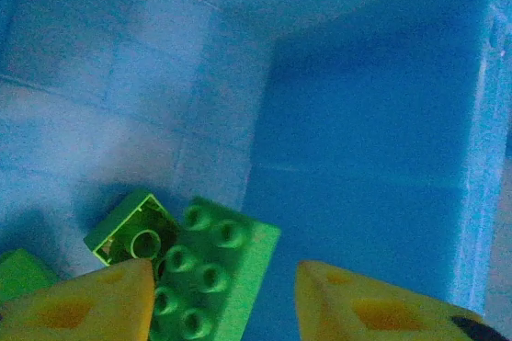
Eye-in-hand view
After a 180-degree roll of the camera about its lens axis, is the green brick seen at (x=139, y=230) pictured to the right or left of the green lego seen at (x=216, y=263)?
Right.
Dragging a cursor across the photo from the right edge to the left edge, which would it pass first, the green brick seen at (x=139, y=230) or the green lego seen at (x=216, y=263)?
The green lego.
